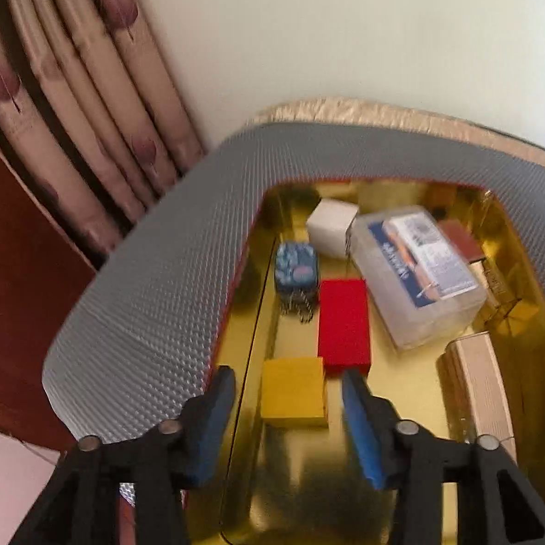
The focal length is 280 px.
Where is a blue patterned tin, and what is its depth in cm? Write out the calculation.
Pixel: (295, 266)
Edge pixels: (295, 314), (298, 242)
Size in the image = √((298 − 295)² + (314 − 242)²) = 72 px
True size ≈ 4.8 cm
Depth = focal length × true size ÷ size in the image = 280 × 4.8 ÷ 72 = 18.7 cm
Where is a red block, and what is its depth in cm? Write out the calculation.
Pixel: (345, 322)
Edge pixels: (318, 328), (369, 327)
Size in the image = √((369 − 318)² + (328 − 327)²) = 51 px
True size ≈ 2.9 cm
Depth = focal length × true size ÷ size in the image = 280 × 2.9 ÷ 51 = 15.9 cm
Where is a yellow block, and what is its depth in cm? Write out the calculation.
Pixel: (293, 391)
Edge pixels: (260, 393), (326, 392)
Size in the image = √((326 − 260)² + (393 − 392)²) = 66 px
True size ≈ 3.0 cm
Depth = focal length × true size ÷ size in the image = 280 × 3.0 ÷ 66 = 12.7 cm
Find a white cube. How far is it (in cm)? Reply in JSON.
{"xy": [332, 226], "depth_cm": 18.1}
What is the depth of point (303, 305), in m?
0.184
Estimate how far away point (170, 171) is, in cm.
60.4
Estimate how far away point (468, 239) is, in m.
0.169
